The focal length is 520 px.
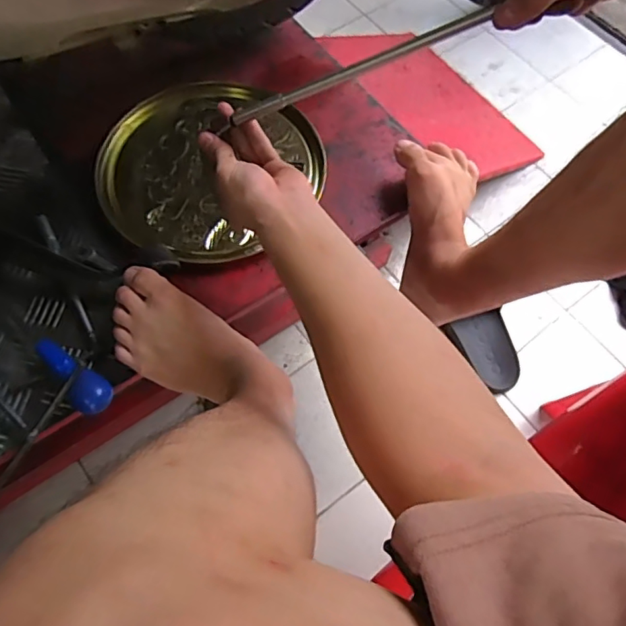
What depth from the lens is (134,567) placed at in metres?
0.125

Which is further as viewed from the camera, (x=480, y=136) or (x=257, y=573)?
(x=480, y=136)

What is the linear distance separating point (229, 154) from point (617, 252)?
1.087 feet

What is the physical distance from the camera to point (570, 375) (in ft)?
2.911

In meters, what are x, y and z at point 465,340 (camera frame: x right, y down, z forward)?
(0.258, 0.046, 0.884)

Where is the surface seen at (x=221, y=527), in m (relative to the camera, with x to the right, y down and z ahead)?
(-0.030, 0.070, 0.170)

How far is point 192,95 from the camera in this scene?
2.196ft

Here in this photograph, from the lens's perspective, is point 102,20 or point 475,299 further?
point 475,299

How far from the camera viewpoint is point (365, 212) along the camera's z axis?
611 mm

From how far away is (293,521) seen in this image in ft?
0.697

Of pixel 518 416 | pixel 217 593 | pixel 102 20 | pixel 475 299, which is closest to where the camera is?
pixel 217 593

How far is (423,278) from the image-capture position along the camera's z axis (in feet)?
1.922

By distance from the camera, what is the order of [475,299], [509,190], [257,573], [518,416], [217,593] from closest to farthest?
[217,593] < [257,573] < [475,299] < [518,416] < [509,190]

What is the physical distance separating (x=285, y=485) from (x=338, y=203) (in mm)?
421

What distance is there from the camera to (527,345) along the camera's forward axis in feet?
2.965

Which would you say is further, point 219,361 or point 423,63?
point 423,63

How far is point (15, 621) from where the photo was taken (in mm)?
108

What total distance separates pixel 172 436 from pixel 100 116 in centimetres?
56.1

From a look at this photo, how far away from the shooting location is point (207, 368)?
1.632ft

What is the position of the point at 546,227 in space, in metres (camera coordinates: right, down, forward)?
(0.199, -0.073, 0.447)

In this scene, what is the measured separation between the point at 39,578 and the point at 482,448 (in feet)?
0.628

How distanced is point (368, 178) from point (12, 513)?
0.697 m

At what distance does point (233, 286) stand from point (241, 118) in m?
0.181
